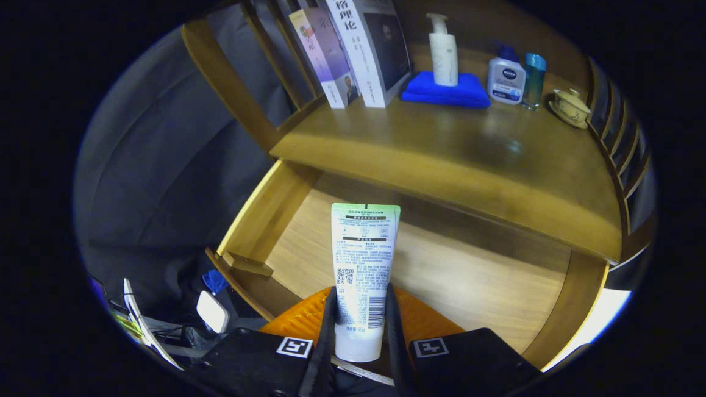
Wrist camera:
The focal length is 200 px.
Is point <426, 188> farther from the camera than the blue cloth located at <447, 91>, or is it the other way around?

The blue cloth located at <447, 91>.

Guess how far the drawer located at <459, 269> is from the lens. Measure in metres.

0.223 metres.

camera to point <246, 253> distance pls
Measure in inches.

10.6 inches.

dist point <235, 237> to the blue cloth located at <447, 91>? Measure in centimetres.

39.6 centimetres.

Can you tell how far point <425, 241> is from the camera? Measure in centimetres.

26.3 centimetres.

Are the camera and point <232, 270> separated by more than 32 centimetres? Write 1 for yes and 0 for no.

0

